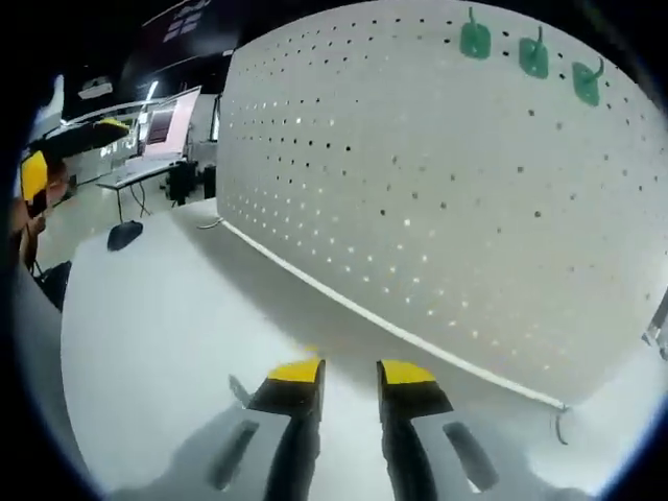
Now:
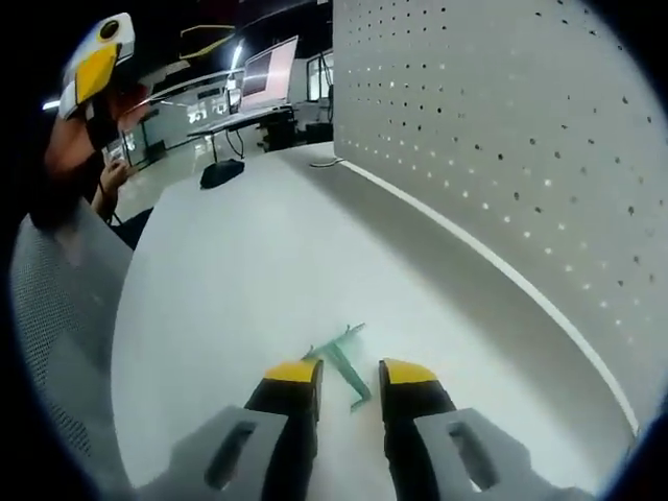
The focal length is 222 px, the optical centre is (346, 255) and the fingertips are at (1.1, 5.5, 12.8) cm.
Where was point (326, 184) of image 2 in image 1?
[208, 248]
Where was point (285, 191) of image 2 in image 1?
[176, 257]
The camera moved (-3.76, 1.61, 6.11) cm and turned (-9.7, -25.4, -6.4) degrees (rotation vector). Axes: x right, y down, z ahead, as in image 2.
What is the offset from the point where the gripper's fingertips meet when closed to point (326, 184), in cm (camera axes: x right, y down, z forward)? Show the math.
Same point in image 1: (208, 248)
Lens distortion: large, but it has little effect on this depth
Corrected for the turn = (208, 248) rotated by (9.7, 25.4, 6.4) degrees = (323, 205)
Parallax in y = 205 - 184 = 21 px
Pixels from centre = 205 - 255 = -50 px
Depth = (focal length * move down - pixels from centre * move ahead) / parallax = (222 * 1.61 - (-50) * 6.11) / 21 = (357.42 - (-305.5)) / 21 = 662.92 / 21 = 31.6 cm
Right of the camera: about -3.0 cm
Down from the camera: about -10.7 cm
From the fingertips = (right, down, depth) - fingertips = (-3.0, -10.7, 31.6) - (1.1, 5.5, 12.8) = (-4.1, -16.2, 18.8) cm
Between the fingers? no
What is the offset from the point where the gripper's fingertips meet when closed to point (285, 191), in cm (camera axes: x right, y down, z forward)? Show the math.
Same point in image 1: (176, 257)
Lens distortion: too large to triangulate
Estimated depth: about 30.3 cm
Right of the camera: about -8.9 cm
Down from the camera: about -9.4 cm
From the fingertips = (right, down, depth) - fingertips = (-8.9, -9.4, 30.3) - (1.1, 5.5, 12.8) = (-10.0, -14.9, 17.5) cm
Between the fingers? no
